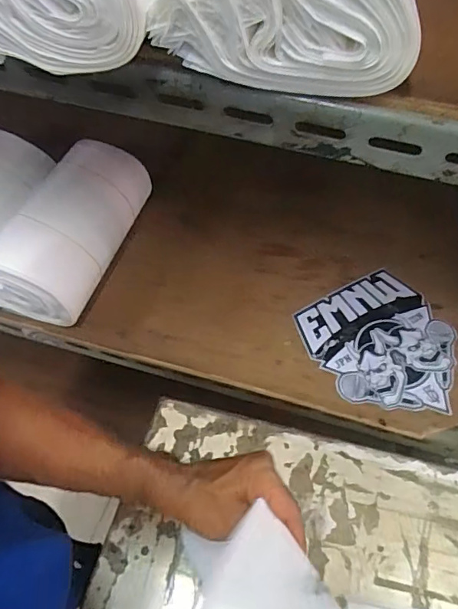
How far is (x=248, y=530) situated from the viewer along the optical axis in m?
0.380

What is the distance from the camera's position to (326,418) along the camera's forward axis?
0.635m

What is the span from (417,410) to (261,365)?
19.5 cm

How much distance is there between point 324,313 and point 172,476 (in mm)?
324

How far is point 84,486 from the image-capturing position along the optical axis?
1.386ft

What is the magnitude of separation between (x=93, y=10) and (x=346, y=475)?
1.751 feet

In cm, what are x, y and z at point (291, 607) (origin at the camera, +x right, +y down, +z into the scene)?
(4.3, 19.9, 34.2)

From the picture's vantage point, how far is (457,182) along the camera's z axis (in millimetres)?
305

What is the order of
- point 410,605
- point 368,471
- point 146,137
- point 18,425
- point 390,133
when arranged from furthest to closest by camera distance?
point 146,137 → point 368,471 → point 410,605 → point 18,425 → point 390,133

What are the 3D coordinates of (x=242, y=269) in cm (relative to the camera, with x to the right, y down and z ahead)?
(2.2, -5.4, 71.0)

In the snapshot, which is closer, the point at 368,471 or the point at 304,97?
the point at 304,97

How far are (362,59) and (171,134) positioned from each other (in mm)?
547

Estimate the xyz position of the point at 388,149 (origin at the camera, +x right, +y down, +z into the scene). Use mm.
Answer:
(104, -101, 300)

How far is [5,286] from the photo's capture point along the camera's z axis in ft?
1.949

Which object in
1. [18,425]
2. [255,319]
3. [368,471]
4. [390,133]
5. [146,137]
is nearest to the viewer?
[390,133]

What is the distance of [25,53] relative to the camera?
289 millimetres

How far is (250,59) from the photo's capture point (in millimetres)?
274

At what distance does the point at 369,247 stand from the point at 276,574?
0.490 meters

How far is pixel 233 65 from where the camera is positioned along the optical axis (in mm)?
279

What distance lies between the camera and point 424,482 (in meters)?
0.579

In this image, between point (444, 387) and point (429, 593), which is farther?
point (444, 387)

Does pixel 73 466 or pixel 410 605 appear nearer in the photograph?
pixel 73 466

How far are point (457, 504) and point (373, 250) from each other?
349 mm
